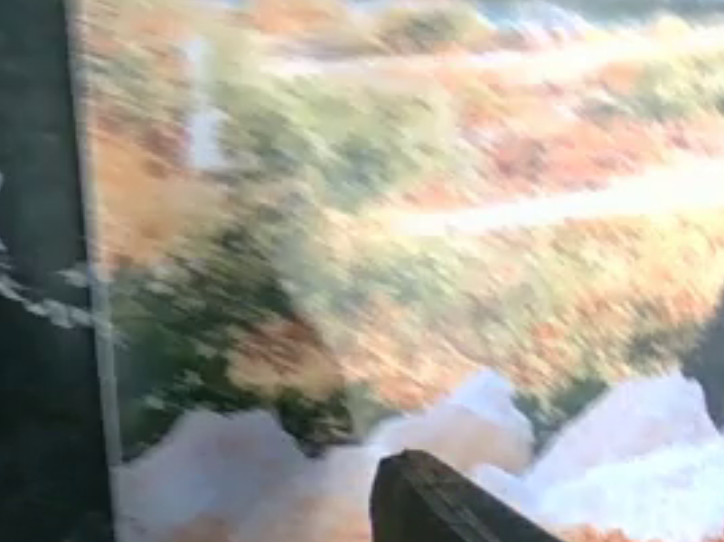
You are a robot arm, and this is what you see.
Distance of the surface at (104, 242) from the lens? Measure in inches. 5.9in
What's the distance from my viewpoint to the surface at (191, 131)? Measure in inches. 6.0in
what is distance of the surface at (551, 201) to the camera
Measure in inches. 6.6in
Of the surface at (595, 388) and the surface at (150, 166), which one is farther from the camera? the surface at (595, 388)
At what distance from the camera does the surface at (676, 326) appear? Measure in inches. 6.9in
